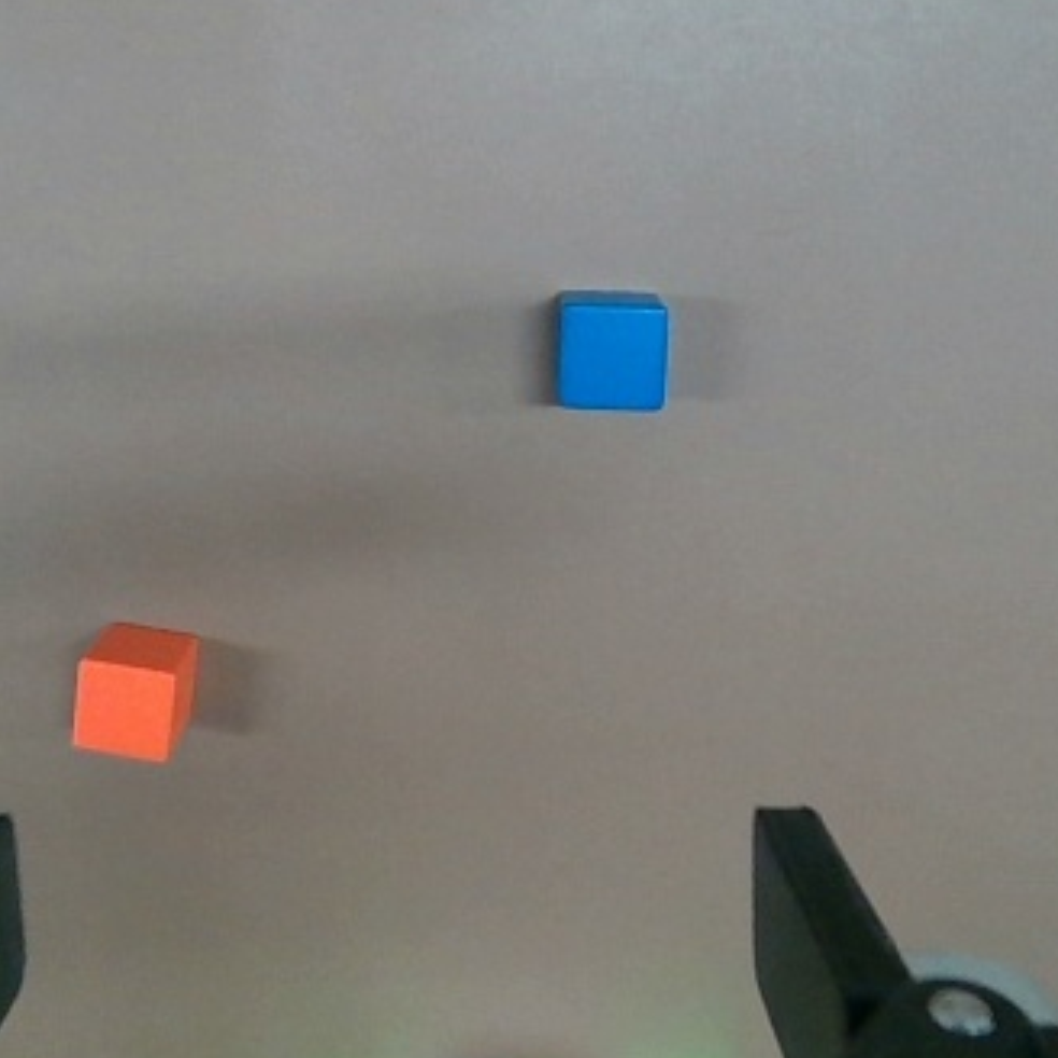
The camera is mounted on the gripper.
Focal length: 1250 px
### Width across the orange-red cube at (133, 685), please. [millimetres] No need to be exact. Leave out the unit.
56

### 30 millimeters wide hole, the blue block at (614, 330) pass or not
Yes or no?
no

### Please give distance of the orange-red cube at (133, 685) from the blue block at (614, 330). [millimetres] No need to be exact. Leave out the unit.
297

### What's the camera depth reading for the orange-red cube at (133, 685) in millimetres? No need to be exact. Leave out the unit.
625

